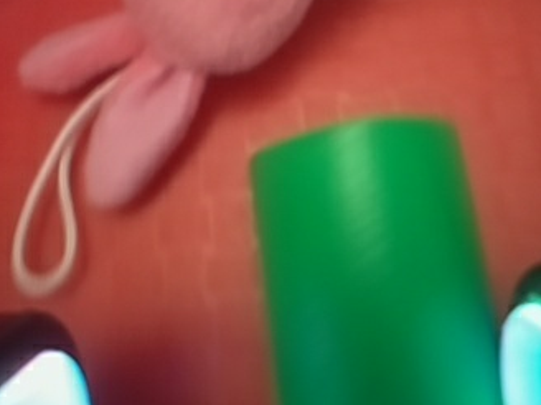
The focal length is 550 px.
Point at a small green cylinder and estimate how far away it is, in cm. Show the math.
Pixel: (380, 302)
Edge pixels: (272, 348), (495, 324)
Size in pixels = √((495 - 272)² + (348 - 324)²) = 224 px
Actual size ≈ 2.9 cm
Distance = focal length · actual size / size in pixels = 550 · 2.9 / 224 = 7.1 cm
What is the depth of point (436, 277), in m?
0.067
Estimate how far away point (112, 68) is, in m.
0.097
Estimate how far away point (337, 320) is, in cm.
6.6
